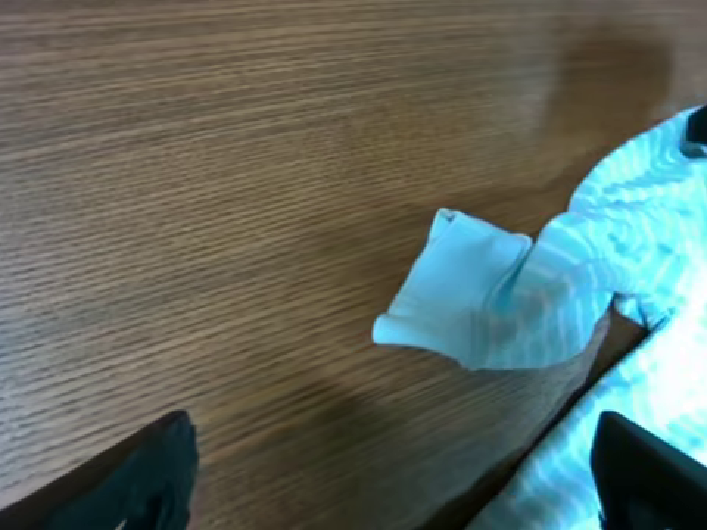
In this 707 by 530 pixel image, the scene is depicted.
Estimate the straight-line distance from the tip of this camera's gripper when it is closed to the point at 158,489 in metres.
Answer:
0.043

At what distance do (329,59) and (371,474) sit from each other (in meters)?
0.157

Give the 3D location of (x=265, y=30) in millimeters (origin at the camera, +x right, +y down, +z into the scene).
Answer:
(-33, -89, 183)

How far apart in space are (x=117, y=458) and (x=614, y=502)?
8.5 centimetres

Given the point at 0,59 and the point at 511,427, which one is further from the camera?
the point at 511,427

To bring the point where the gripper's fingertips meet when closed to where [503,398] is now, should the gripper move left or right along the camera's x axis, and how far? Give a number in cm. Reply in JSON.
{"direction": "right", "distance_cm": 5.2}

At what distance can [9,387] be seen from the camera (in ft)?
0.469

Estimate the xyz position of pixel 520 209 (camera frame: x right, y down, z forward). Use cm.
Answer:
(7.4, -2.5, 20.6)

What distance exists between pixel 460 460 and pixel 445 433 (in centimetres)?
1.2

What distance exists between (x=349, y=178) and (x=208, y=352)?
0.080m

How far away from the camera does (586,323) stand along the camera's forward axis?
189 millimetres

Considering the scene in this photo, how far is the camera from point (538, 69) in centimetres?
22.2

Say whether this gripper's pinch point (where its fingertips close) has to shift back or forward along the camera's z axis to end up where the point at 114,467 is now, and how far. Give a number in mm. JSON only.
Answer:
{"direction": "back", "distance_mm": 22}

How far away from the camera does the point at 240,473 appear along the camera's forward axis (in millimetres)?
156

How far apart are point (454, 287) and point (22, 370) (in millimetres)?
140

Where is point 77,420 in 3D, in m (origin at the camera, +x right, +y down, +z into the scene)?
(-0.080, 0.045, 0.146)

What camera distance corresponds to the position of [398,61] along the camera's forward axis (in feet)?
0.652

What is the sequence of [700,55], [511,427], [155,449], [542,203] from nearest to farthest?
[155,449] → [511,427] → [542,203] → [700,55]

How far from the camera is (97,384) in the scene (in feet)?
0.489

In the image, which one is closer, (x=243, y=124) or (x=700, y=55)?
(x=243, y=124)

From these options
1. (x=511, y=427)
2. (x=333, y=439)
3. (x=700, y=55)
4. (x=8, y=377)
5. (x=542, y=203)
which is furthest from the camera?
(x=700, y=55)

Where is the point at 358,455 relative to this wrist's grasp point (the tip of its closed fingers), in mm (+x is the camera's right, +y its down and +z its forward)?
(-6, 33, 73)

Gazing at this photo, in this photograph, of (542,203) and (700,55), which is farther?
(700,55)

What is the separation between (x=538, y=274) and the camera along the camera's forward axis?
0.183 metres

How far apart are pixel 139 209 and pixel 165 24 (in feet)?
0.222

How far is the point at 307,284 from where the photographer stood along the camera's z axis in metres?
0.172

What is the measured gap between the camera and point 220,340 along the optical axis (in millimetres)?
161
